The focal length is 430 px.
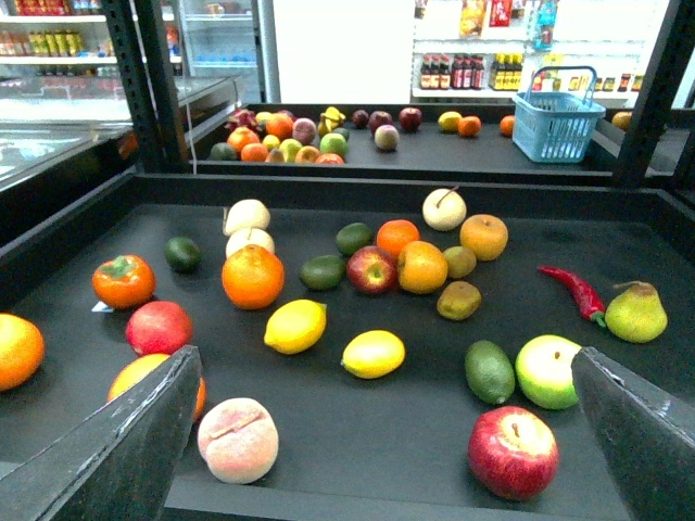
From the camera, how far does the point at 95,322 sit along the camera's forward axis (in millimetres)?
705

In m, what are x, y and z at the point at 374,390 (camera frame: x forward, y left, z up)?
(0.588, -0.037, -0.169)

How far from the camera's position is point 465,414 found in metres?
0.551

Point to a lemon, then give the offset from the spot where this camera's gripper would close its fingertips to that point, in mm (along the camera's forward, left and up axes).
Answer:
(371, 352), offset (490, -26, -95)

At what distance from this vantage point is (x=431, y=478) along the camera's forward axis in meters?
0.474

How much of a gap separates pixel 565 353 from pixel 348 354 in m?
0.280

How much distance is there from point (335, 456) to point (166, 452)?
459 mm

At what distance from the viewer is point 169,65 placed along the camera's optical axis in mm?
1250

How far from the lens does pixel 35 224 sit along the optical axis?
924 mm

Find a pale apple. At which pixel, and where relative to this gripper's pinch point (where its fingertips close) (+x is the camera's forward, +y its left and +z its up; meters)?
(444,210), offset (0.852, -0.207, 0.146)

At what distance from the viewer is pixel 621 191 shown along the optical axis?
3.132 feet

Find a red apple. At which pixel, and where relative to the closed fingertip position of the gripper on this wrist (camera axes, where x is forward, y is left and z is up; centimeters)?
(371, 270), offset (64.2, -3.5, 1.4)

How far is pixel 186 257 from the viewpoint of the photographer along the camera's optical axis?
2.686 ft

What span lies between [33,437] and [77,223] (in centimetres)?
50.2

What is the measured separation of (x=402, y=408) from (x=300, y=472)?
0.155 metres

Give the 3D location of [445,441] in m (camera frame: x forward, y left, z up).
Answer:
(0.518, -0.119, -0.211)

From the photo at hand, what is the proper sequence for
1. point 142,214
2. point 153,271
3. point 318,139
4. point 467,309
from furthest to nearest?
point 318,139
point 142,214
point 153,271
point 467,309

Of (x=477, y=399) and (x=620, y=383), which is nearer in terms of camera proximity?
(x=620, y=383)

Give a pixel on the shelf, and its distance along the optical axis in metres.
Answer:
[380,468], 0.490 metres

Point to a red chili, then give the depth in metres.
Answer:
(576, 294), 0.748 metres

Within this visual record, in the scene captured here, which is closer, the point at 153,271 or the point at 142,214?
the point at 153,271

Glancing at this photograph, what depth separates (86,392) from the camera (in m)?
0.577

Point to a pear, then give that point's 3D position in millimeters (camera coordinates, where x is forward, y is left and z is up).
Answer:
[635, 313], at (633, -427, -70)
